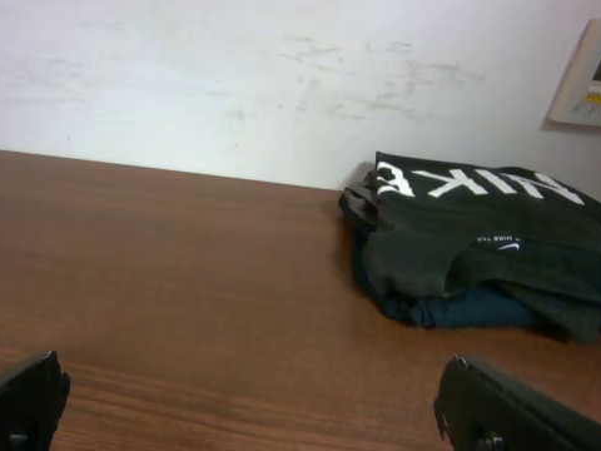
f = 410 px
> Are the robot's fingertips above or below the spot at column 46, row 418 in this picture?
The robot's fingertips appear above the spot at column 46, row 418 in the picture.
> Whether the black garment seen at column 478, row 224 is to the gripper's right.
yep
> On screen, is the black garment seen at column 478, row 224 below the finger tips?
Nope.
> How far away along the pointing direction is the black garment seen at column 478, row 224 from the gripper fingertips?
28.8 centimetres in the pointing direction.
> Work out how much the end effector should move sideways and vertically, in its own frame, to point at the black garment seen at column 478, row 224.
It's 21.9 centimetres right and 9.3 centimetres down in the gripper's frame.
